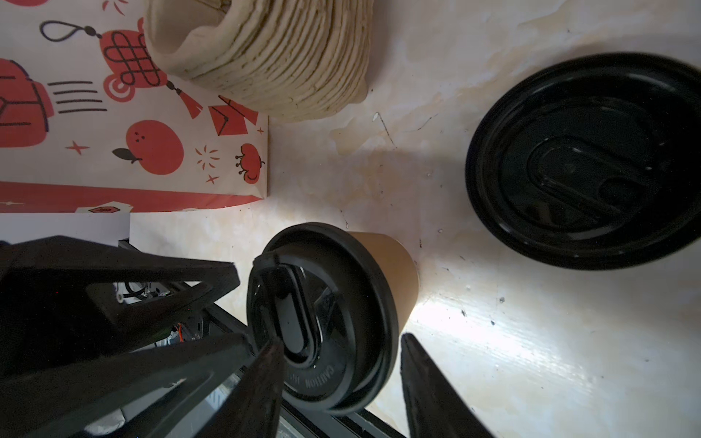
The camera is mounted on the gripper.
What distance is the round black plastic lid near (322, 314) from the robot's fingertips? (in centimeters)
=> The gap is 1.8 cm.
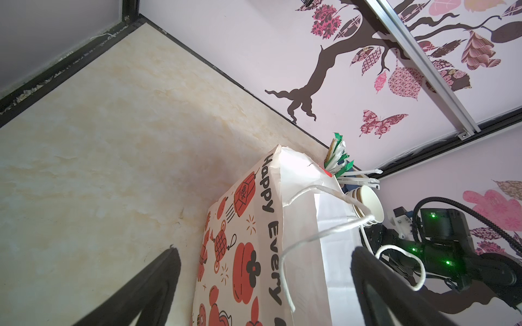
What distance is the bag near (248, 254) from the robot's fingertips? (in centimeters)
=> The gap is 12.3 cm.
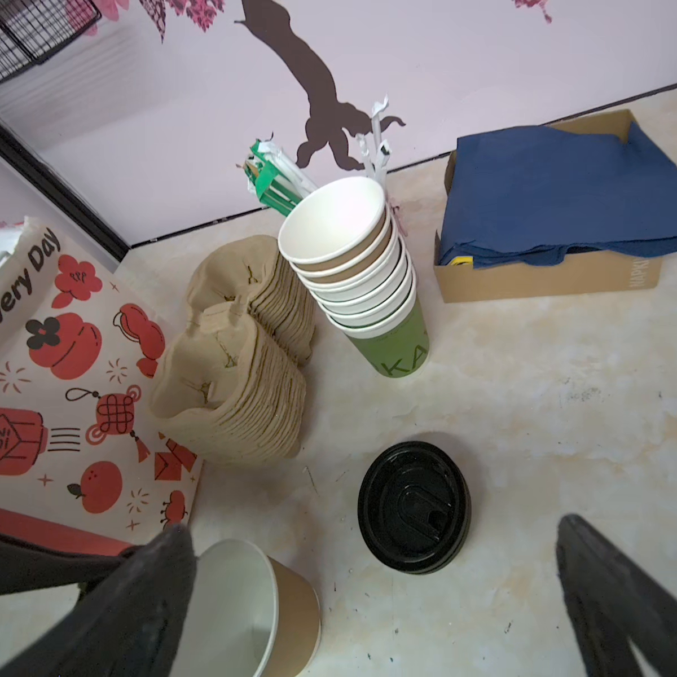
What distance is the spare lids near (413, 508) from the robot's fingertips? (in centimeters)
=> The gap is 23.7 cm.
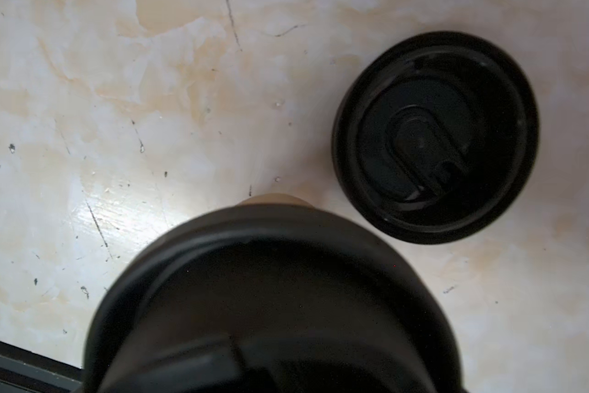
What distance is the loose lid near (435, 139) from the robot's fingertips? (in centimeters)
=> The gap is 13.2 cm.
